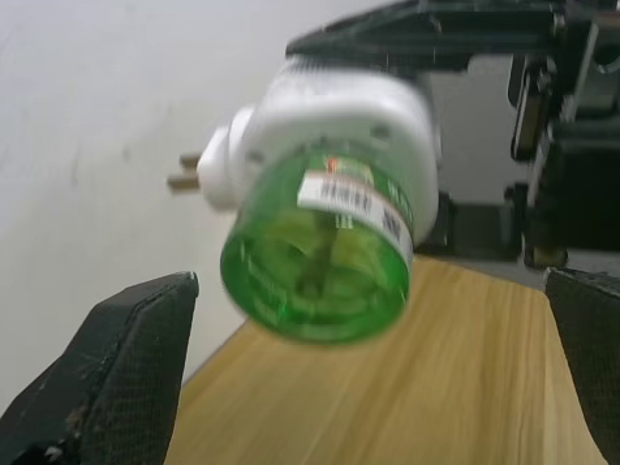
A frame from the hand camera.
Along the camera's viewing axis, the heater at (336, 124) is 119 mm out.
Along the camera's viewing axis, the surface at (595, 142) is 114 mm out.
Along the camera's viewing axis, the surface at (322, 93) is 121 mm out.
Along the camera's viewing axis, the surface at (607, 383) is 79 mm out.
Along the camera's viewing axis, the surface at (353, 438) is 373 mm out.
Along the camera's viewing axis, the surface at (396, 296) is 108 mm out.
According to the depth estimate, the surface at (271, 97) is 127 mm from the camera.
